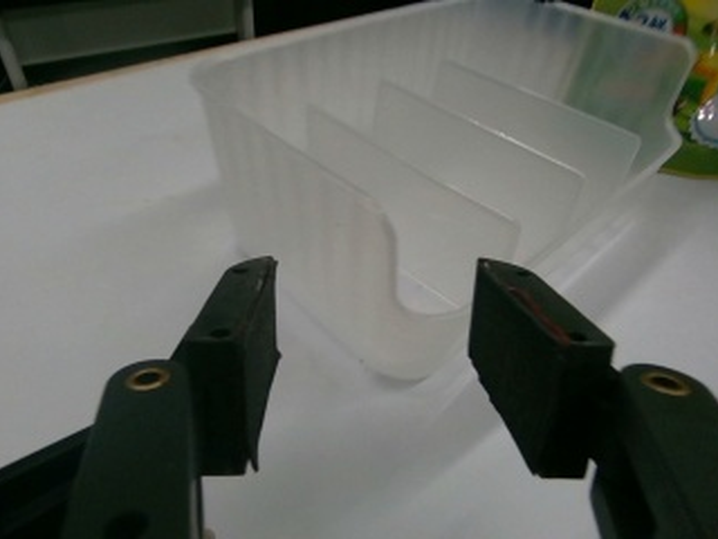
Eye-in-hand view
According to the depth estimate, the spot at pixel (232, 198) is 223 mm from the camera.
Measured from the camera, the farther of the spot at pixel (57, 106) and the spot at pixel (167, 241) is the spot at pixel (57, 106).
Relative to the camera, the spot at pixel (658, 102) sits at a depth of 287 mm.
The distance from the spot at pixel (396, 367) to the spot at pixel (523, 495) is 63 mm.
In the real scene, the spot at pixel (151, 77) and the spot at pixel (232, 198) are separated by 248 mm, point to point.
